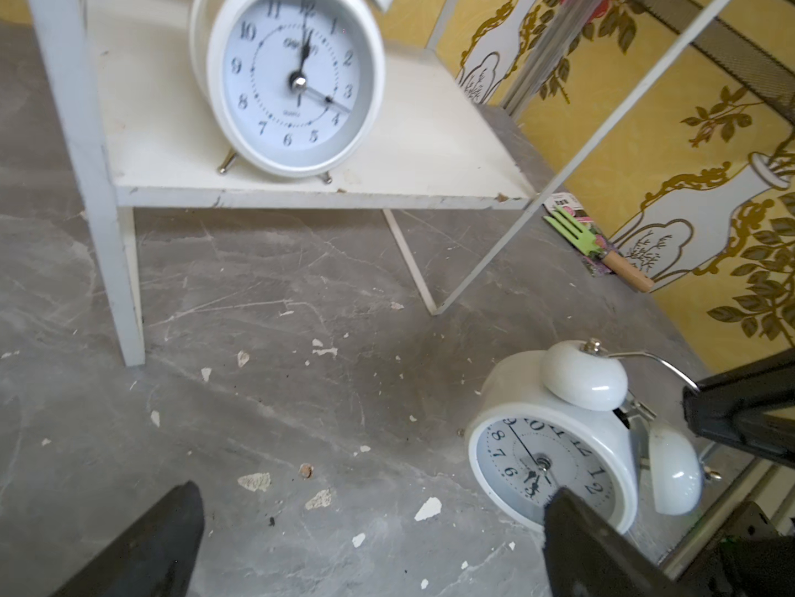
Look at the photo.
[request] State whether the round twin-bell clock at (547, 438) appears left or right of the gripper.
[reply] Right.
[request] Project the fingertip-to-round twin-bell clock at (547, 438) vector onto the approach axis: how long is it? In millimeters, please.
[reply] ~72 mm.
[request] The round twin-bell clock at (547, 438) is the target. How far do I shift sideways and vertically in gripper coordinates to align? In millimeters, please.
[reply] 91 mm to the right; 53 mm down.
